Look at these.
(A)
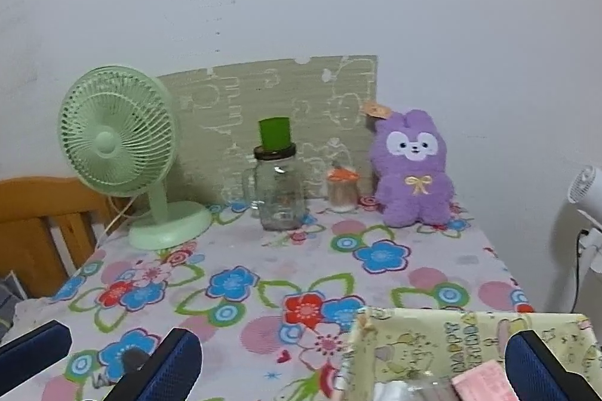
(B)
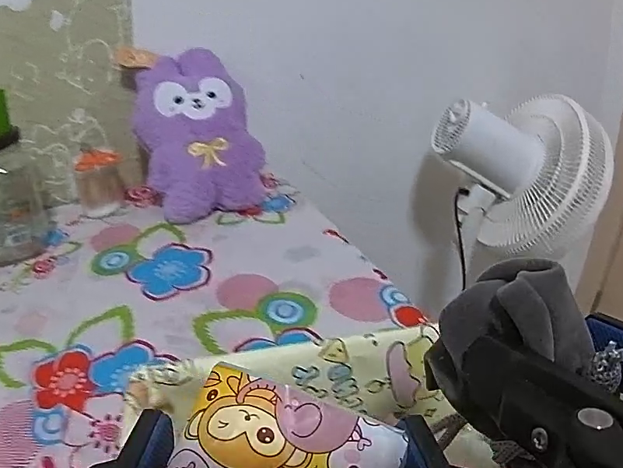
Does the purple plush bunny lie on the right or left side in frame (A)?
right
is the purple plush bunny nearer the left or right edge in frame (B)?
left
